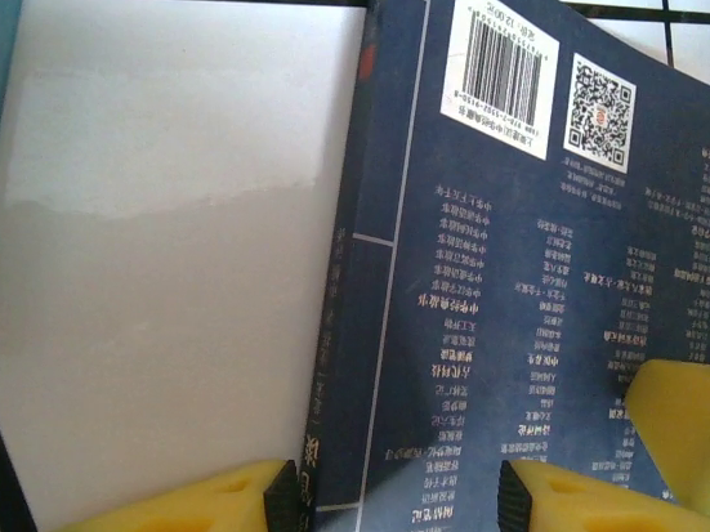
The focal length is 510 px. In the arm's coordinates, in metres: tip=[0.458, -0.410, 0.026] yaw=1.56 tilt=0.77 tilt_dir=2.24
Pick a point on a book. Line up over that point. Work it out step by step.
Book: at (548, 282)
Where the gripper would land: (388, 478)
Offset right in the picture: about 0.045 m
Offset up in the picture: about 0.037 m
Picture right, in the arm's axes = (cos(yaw), sin(yaw)) = (cos(1.56), sin(1.56)) = (0.011, 1.000)
Picture up, in the arm's axes = (-sin(yaw), cos(yaw)) = (-1.000, 0.011)
Move = offset right * picture right + offset up * picture up = 0.045 * (0.011, 1.000) + 0.037 * (-1.000, 0.011) = (-0.037, 0.045) m
Target = tip + move = (0.458, -0.410) + (-0.037, 0.045) = (0.421, -0.365) m
Distance to move = sqrt((-0.037)^2 + 0.045^2) = 0.058 m
Lined up before the move (within 0.02 m)? 0.058 >= 0.02, so no
